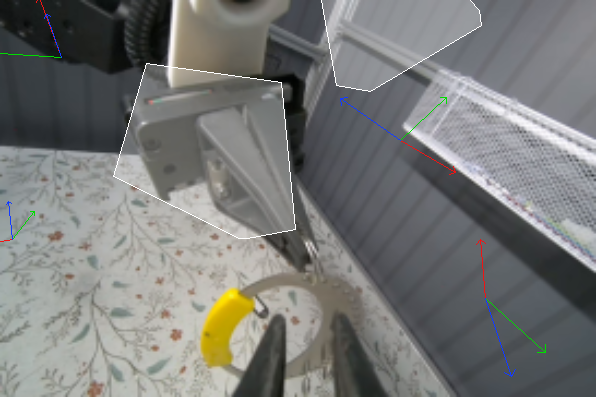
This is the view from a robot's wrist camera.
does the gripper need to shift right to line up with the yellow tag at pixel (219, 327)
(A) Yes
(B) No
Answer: (B) No
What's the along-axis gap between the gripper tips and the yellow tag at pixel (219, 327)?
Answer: 2.2 centimetres
